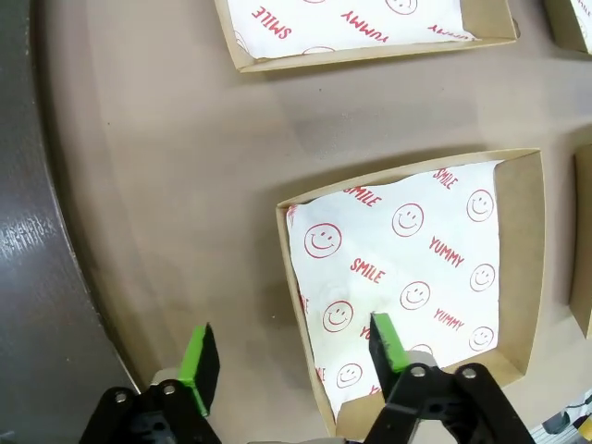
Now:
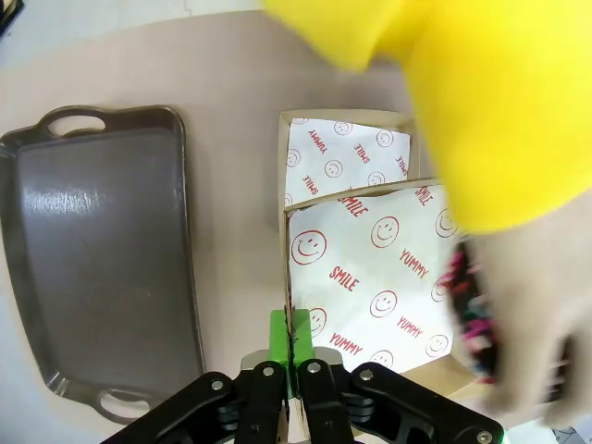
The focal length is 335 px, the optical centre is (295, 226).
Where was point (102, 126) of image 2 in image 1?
out of view
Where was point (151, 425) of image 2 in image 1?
on the gripper
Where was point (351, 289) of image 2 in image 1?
moved
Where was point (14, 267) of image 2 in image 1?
out of view
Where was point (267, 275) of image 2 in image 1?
[219, 146]
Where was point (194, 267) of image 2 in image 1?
[73, 178]
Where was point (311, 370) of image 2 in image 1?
on the gripper
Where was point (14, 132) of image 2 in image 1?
out of view
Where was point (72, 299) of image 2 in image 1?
out of view
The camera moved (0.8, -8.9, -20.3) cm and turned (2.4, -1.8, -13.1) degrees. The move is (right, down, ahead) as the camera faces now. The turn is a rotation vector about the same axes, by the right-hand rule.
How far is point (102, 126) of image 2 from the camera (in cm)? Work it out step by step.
Match in image 1: out of view, so can't triangulate
Depth ~ 31.6 cm
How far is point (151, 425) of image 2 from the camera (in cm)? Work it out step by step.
Match in image 1: it moves with the camera, so can't triangulate
Depth ~ 7.3 cm
